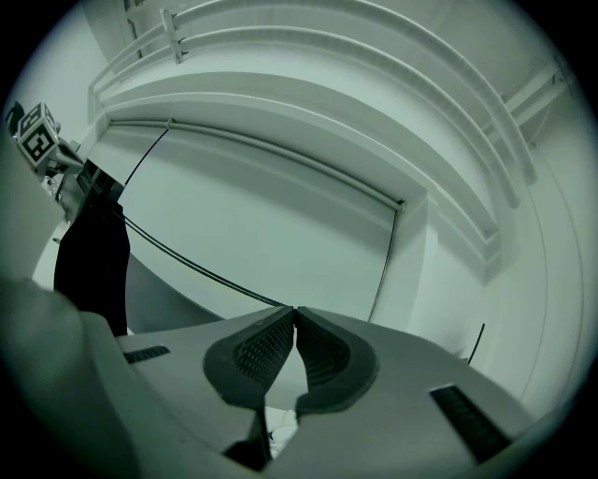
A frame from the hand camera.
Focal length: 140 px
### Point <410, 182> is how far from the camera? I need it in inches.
Maybe 22.9 inches.

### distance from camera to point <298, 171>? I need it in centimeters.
I'd say 70.6 centimeters.

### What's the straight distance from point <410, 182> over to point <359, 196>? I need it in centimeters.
Approximately 28.3 centimeters.

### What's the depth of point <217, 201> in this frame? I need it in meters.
Close to 0.615 meters.

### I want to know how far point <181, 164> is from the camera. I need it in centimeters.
Estimated at 63.4 centimeters.

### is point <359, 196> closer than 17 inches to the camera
no

